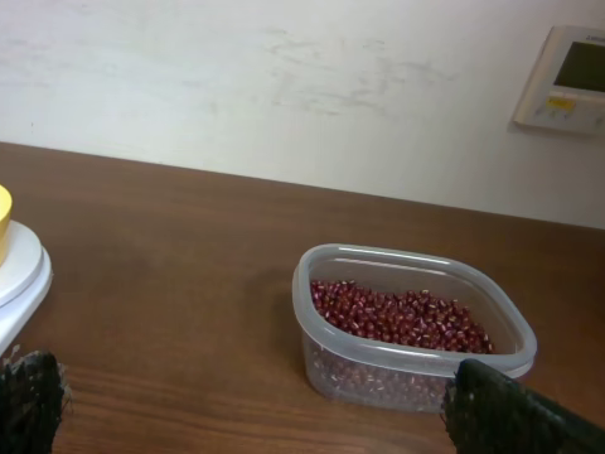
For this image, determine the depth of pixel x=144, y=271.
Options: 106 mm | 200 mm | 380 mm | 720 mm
380 mm

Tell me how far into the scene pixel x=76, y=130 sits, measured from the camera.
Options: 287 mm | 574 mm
574 mm

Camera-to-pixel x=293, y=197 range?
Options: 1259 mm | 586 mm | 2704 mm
586 mm

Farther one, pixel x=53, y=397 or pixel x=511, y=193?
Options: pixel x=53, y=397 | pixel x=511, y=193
pixel x=511, y=193

